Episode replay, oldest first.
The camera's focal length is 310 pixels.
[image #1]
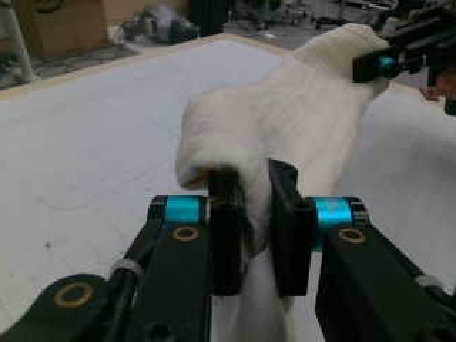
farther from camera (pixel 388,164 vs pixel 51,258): pixel 388,164
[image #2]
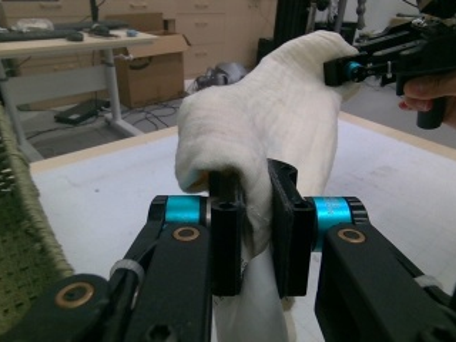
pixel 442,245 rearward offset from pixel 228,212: 272 millimetres
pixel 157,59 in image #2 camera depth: 2408 millimetres
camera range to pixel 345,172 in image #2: 479 millimetres
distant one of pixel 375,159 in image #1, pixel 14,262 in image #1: pixel 375,159 in image #1
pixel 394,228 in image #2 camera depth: 371 millimetres
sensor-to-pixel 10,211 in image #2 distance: 344 millimetres
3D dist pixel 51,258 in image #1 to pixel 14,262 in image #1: 23 millimetres
